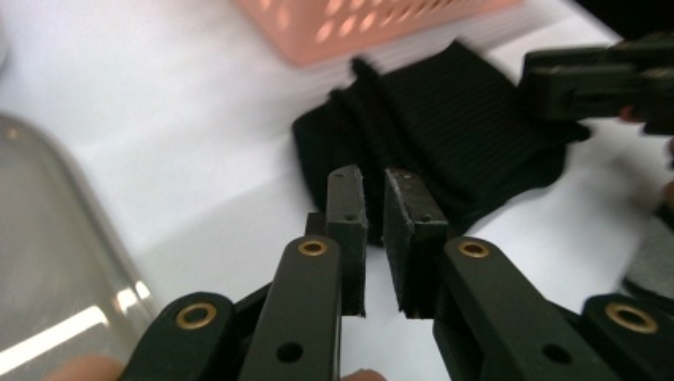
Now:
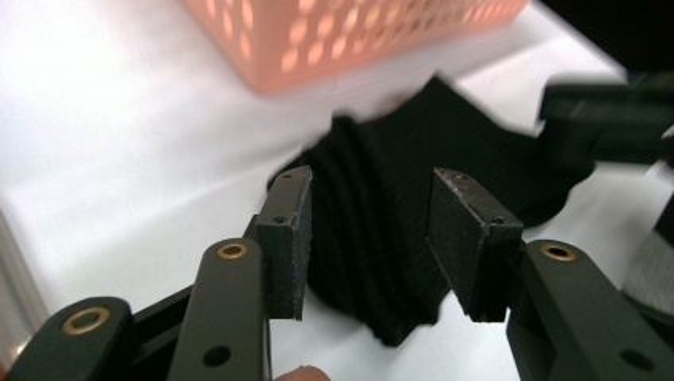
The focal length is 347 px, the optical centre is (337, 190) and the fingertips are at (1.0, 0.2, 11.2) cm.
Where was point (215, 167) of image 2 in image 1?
[258, 129]
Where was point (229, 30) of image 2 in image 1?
[266, 4]
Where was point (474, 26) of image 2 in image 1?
[489, 3]
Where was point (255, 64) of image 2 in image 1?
[292, 35]
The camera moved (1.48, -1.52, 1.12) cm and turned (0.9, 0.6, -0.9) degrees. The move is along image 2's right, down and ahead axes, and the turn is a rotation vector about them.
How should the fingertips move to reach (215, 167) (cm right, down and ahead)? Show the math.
Same point in image 1: (258, 129)
Lens distortion: small
With the camera's turn undone = (258, 129) rotated by (-0.9, -0.6, 0.9) degrees = (255, 133)
Disparity in x = 255 − 215 = 40 px
Pixels from centre = 255 − 337 = -82 px
Depth = (focal length × move right − pixels from centre × move ahead) ÷ disparity = (347 × 1.48 − (-82) × 1.12) ÷ 40 = (513.56 − (-91.84)) ÷ 40 = 605.4 ÷ 40 = 15.1 cm
Right of the camera = (x − centre x) × depth ÷ focal length = (215 − 337) × 15.1 ÷ 347 = -5.3 cm
Down from the camera = (y − centre y) × depth ÷ focal length = (167 − 190) × 15.1 ÷ 347 = -1.0 cm
From the fingertips = (right, down, depth) − fingertips = (-5.3, -1.0, 15.1) − (1.0, 0.2, 11.2) = (-6.3, -1.2, 3.9) cm
Between the fingers? no
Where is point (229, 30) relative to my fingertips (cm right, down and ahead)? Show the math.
Same point in image 1: (266, 4)
Lens distortion: small
With the camera's turn undone = (266, 4) rotated by (-0.9, -0.6, 0.9) degrees = (266, 9)
Disparity in x = 266 − 229 = 37 px
Pixels from centre = 266 − 337 = -71 px
Depth = (focal length × move right − pixels from centre × move ahead) ÷ disparity = (347 × 1.48 − (-71) × 1.12) ÷ 37 = (513.56 − (-79.52)) ÷ 37 = 593.08 ÷ 37 = 16.0 cm
Right of the camera = (x − centre x) × depth ÷ focal length = (229 − 337) × 16.0 ÷ 347 = -5.0 cm
Down from the camera = (y − centre y) × depth ÷ focal length = (30 − 190) × 16.0 ÷ 347 = -7.4 cm
From the fingertips = (right, down, depth) − fingertips = (-5.0, -7.4, 16.0) − (1.0, 0.2, 11.2) = (-6.0, -7.6, 4.8) cm
Between the fingers? no
